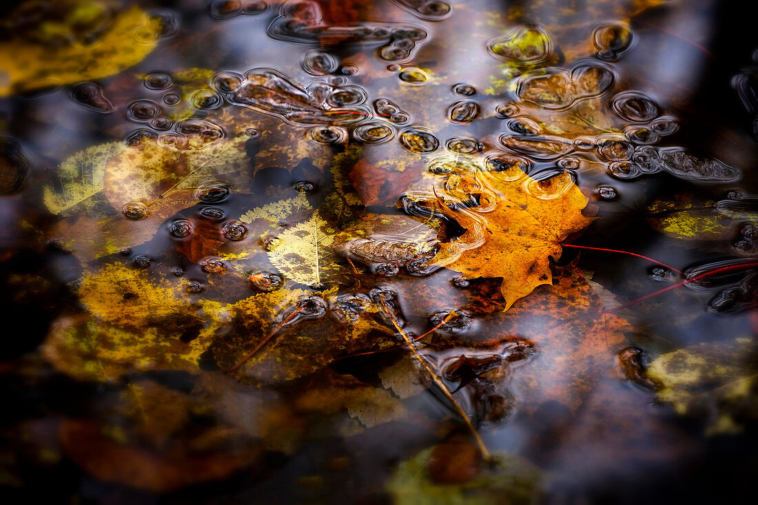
How far from the camera would you say the autumn leaf located at <513, 231> is?
Depth: 250mm.

Note to self: check how much farther the small bubble located at <635, 106> is from the camera than pixel <355, 315>.
Just about 79mm.

Depth reading at pixel <188, 134>?
That's 294mm.

I'm checking: the thin stick located at <441, 386> further than 100mm from the camera? True or false?
true

Give me the range from the camera to pixel <78, 320>.
225mm or so.

